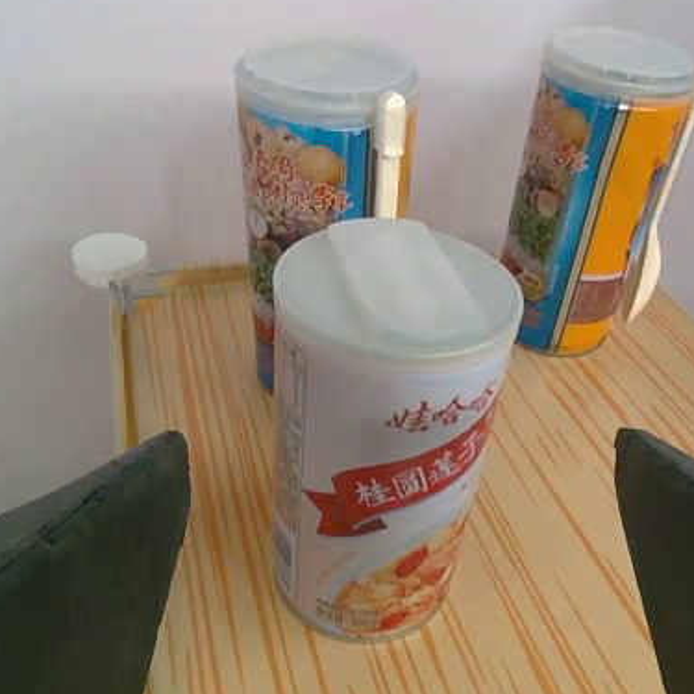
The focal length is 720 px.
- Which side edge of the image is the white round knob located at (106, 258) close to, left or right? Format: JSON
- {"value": "left"}
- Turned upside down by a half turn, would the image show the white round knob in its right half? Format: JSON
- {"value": "yes"}
